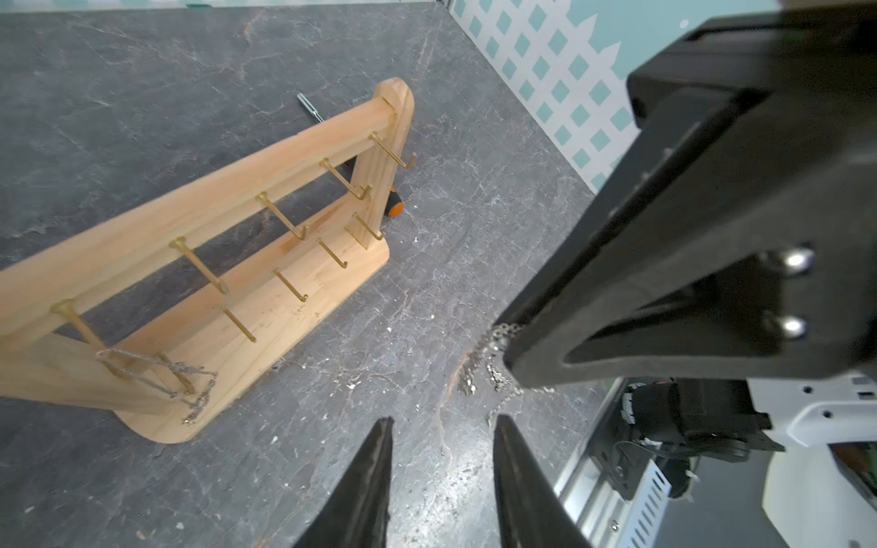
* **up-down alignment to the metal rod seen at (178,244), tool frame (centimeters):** 3.6 up
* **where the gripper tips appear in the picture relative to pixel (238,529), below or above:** above
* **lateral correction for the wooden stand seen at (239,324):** left
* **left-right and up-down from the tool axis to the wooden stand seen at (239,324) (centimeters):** 14.0 left and 4.1 down
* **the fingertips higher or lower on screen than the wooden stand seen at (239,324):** lower
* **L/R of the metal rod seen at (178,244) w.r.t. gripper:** left
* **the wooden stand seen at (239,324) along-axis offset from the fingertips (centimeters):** 10.8
